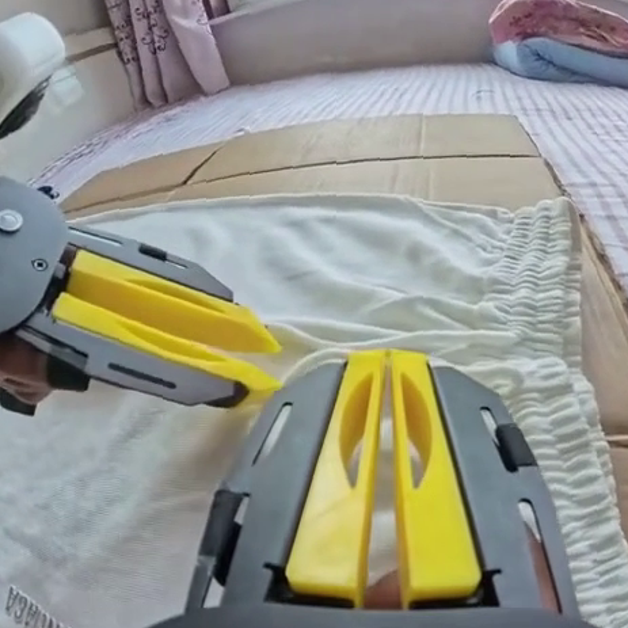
Is point (573, 34) more in the foreground than point (609, 103)?
No.
I want to know how far point (609, 103) is from point (573, 34).
About 58.4cm.
Where along the depth axis is point (490, 156), counting from the camera?
About 73.5cm.
What distance separates point (445, 208) from the camera?
About 54.8cm.
camera-to-point (282, 170) minus camera-to-point (349, 304)?
About 46.0cm.
Guess how far point (479, 541) is from the lens.
About 5.7cm.
Estimate, in the real 3D scene, the distance from point (445, 208) to point (282, 170).
About 47.0cm.
